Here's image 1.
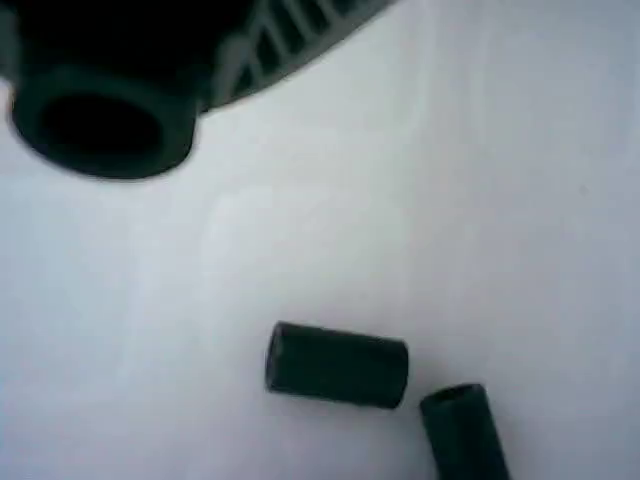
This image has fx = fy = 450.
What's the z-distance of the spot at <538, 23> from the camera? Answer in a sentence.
That's 26.5 cm.
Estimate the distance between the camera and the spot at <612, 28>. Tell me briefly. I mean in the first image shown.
Around 26.5 cm.
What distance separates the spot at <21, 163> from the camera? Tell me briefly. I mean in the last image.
About 27.7 cm from the camera.
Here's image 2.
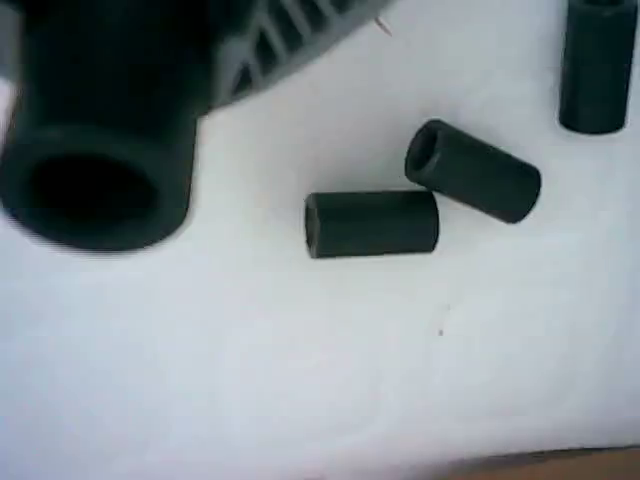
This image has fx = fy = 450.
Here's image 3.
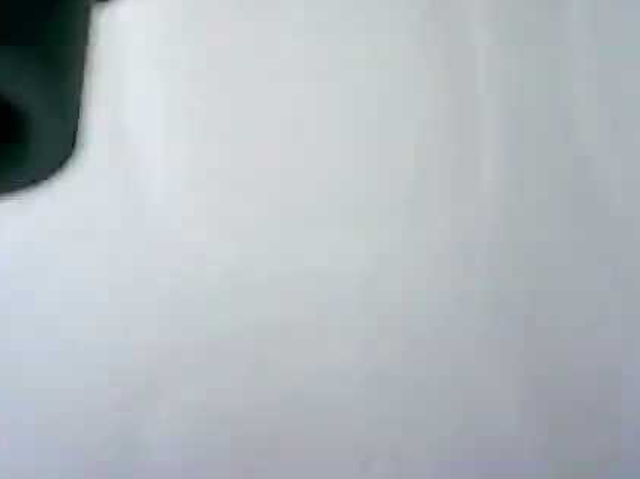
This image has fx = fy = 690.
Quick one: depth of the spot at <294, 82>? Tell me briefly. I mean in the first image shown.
Estimated at 26.9 cm.
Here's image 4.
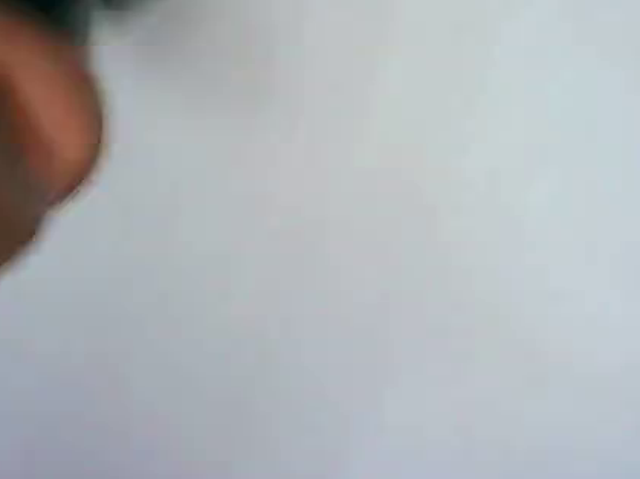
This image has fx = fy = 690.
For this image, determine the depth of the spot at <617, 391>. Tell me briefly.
Estimated at 23.4 cm.
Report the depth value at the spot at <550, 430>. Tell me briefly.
About 23.3 cm.
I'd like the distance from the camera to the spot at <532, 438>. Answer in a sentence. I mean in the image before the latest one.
I'd say 25.1 cm.
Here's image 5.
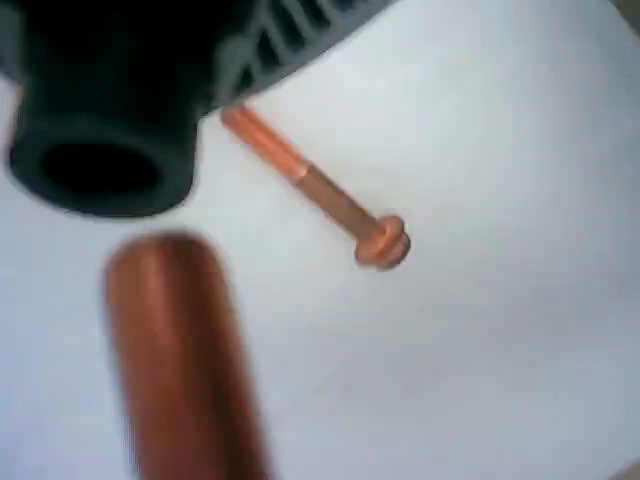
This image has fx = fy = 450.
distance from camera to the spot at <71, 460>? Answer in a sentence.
Its depth is about 26.6 cm.
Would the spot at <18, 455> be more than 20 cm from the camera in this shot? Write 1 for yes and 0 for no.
1
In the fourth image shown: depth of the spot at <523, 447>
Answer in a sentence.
Its depth is about 23.3 cm.
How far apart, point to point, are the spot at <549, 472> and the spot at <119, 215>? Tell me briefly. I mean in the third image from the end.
~17.1 cm
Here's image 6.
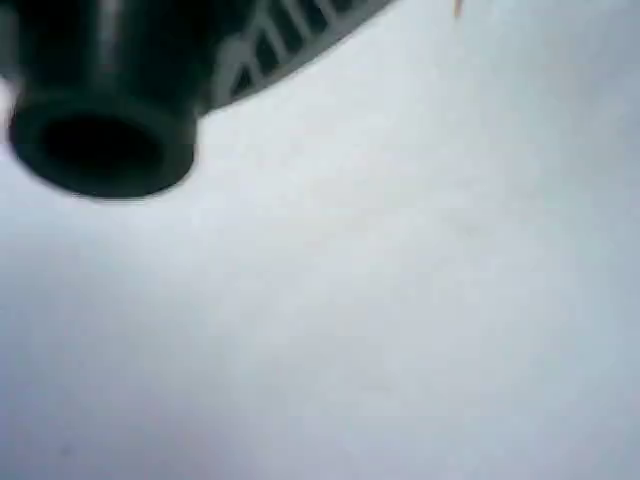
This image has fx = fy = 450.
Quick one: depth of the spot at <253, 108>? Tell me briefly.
Roughly 16.3 cm.
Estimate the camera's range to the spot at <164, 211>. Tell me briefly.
Around 17.4 cm.
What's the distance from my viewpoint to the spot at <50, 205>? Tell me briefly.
Depth: 17.0 cm.
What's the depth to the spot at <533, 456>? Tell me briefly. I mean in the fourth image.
23.2 cm from the camera.
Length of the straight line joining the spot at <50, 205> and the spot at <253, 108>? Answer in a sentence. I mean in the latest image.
I'd say 8.4 cm.
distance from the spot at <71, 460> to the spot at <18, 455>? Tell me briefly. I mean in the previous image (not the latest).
Straight line: 3.5 cm.
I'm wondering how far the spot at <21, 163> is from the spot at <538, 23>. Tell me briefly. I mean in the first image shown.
Just about 31.9 cm.
